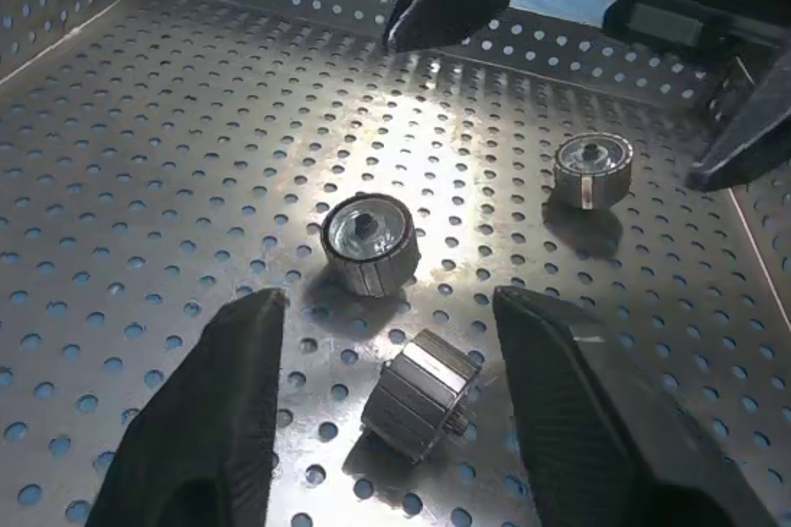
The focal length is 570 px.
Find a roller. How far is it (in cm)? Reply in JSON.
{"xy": [420, 394], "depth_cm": 15.5}
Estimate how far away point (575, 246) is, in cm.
25.5
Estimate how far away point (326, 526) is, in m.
0.159
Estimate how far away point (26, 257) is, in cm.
21.2
